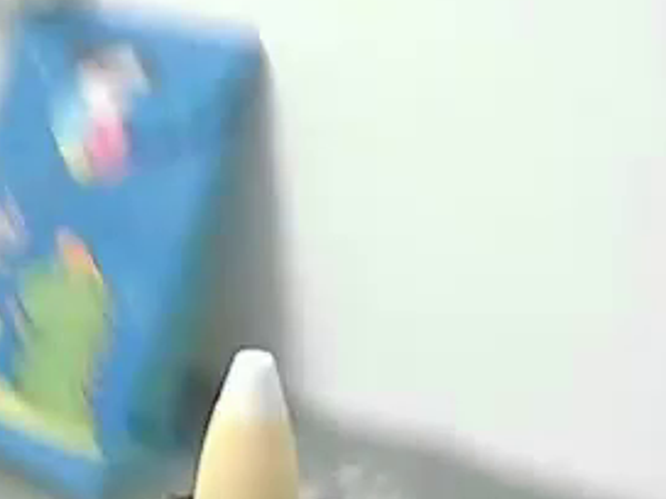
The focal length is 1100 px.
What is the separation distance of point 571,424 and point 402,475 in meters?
0.098

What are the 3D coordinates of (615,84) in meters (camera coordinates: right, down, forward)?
(0.130, -0.076, 0.514)

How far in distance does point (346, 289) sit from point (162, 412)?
12.8 cm

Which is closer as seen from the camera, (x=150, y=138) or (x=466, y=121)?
(x=466, y=121)

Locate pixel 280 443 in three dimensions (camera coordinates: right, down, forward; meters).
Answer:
(-0.005, 0.020, 0.114)

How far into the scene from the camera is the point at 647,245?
529mm

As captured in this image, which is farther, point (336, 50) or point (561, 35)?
point (336, 50)

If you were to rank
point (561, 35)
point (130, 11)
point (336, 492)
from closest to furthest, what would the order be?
point (561, 35), point (336, 492), point (130, 11)

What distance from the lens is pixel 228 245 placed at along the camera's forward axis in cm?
69.0

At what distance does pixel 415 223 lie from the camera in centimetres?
60.4

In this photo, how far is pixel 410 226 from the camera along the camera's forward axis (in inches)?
23.86

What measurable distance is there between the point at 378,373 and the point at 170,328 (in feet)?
0.421

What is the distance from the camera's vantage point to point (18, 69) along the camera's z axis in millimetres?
708

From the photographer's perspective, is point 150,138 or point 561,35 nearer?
point 561,35

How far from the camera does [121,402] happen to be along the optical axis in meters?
0.608

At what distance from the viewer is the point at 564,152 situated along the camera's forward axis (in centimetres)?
53.9

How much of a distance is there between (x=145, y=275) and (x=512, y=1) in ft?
0.812

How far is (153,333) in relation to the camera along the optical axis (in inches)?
23.92

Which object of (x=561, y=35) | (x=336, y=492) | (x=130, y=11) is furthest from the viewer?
(x=130, y=11)

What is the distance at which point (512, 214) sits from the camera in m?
0.567

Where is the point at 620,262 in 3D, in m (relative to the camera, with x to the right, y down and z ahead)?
(0.140, 0.007, 0.541)

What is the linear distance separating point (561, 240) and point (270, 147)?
0.185m

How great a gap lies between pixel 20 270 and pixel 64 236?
0.038 metres
